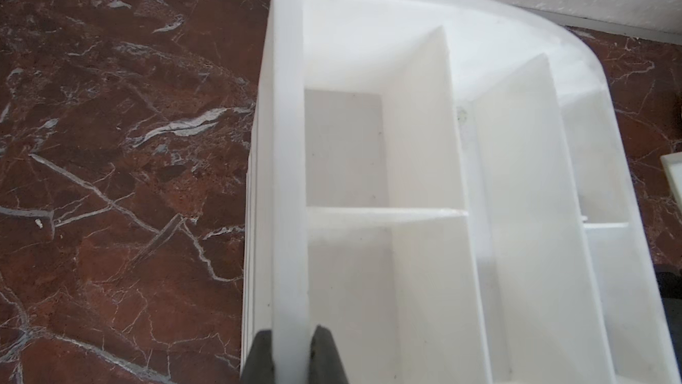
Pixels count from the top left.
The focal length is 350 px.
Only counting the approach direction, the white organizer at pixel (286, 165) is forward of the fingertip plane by 18mm.
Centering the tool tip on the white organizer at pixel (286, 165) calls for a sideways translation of 2mm to the left.
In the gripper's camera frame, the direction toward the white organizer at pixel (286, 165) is up.
